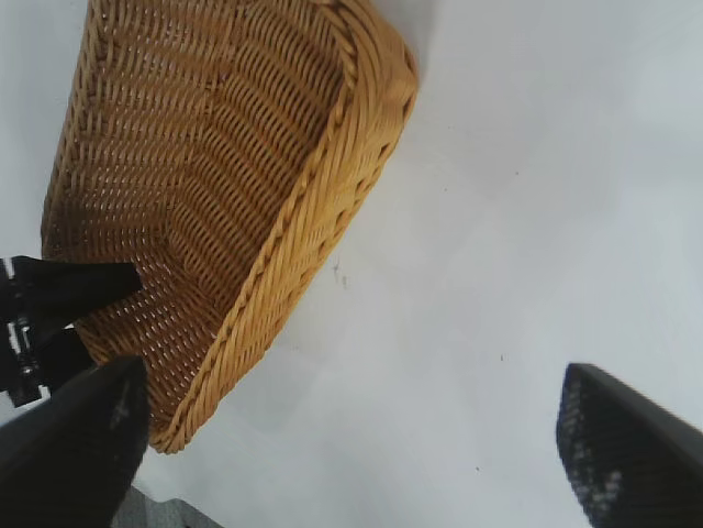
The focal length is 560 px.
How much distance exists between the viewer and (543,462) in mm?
272

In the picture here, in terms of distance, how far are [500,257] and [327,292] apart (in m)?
0.112

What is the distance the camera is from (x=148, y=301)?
0.378 metres

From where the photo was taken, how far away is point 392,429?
0.325 m

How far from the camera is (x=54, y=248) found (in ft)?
1.190

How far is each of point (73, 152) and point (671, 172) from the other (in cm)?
31.3

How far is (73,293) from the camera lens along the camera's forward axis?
33.4 centimetres

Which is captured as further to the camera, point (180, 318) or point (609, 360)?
point (180, 318)

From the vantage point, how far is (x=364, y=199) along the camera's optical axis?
1.030 ft

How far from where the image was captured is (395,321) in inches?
12.31

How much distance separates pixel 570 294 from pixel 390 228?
0.099 metres

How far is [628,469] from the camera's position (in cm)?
9.6

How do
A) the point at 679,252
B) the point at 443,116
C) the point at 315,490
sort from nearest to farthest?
the point at 679,252
the point at 443,116
the point at 315,490

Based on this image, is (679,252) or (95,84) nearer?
(679,252)

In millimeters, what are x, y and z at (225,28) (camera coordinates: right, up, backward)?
(-77, 133, -336)

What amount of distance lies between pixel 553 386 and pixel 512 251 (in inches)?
2.58

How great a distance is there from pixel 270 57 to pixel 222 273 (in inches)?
5.75

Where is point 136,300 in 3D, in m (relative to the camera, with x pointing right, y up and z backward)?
(-0.144, -0.032, -0.374)

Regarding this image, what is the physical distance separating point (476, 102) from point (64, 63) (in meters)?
0.387

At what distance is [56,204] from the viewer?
34.7 cm

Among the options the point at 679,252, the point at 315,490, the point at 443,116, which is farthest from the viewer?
the point at 315,490

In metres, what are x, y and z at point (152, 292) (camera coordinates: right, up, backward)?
(-0.137, -0.027, -0.383)

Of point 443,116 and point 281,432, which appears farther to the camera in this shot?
point 281,432
